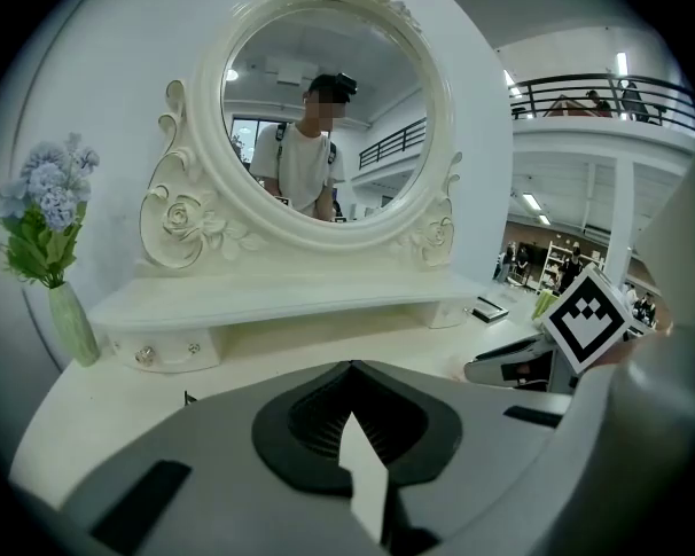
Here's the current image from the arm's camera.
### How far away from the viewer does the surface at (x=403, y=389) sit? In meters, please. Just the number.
0.069

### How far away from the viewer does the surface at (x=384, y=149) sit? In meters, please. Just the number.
4.591

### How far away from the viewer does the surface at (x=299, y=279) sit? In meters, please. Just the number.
0.292

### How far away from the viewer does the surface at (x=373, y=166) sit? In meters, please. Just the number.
5.173

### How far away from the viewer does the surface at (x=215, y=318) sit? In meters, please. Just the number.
0.154

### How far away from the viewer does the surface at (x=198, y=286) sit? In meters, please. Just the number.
0.210

